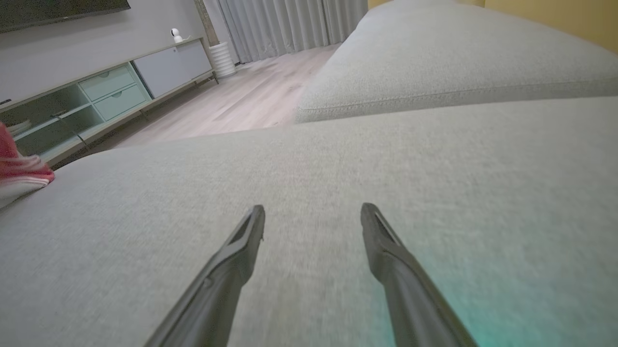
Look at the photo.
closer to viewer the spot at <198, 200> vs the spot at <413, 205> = spot at <413, 205>
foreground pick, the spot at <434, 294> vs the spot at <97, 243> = spot at <434, 294>
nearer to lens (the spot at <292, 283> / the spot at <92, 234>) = spot at <292, 283>
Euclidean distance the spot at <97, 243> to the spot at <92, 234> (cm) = 1.8
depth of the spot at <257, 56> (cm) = 348.3
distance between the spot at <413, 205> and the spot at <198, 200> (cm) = 14.7
